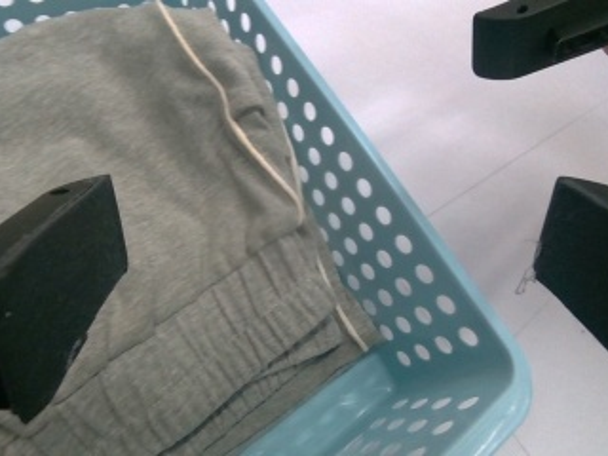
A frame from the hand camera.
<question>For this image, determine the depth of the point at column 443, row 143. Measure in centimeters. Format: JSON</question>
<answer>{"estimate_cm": 31.4}</answer>
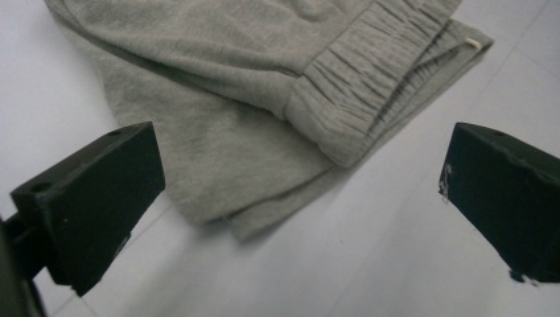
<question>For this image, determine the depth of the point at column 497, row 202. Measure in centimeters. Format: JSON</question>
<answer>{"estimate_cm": 6.9}</answer>
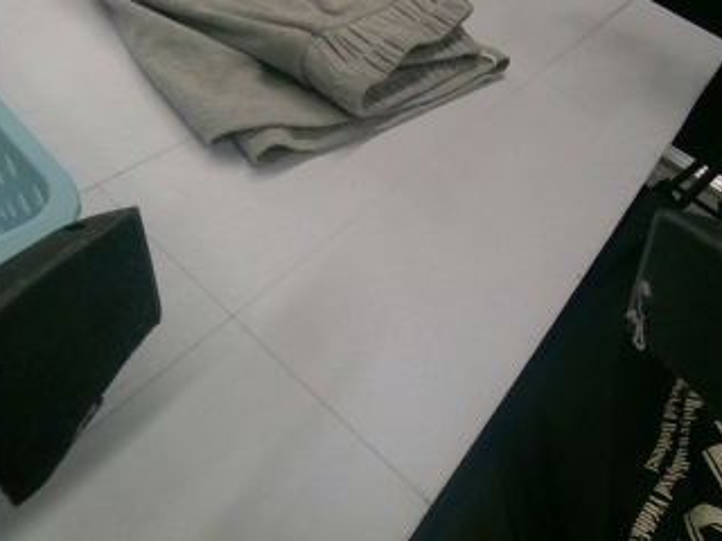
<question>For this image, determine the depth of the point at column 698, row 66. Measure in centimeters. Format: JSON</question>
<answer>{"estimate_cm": 44.6}</answer>
